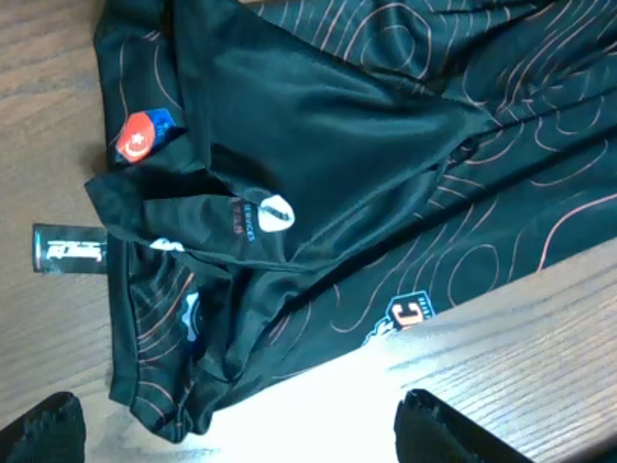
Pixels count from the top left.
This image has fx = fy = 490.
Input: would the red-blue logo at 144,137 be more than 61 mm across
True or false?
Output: False.
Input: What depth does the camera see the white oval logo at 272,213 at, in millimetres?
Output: I'd say 271 mm.
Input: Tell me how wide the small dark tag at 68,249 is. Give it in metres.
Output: Around 0.030 m across.
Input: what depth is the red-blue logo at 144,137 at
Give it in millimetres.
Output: It's 288 mm away.
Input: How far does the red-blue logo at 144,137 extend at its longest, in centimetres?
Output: Best guess, 3.9 cm.
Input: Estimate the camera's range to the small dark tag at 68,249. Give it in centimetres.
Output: Roughly 31.3 cm.
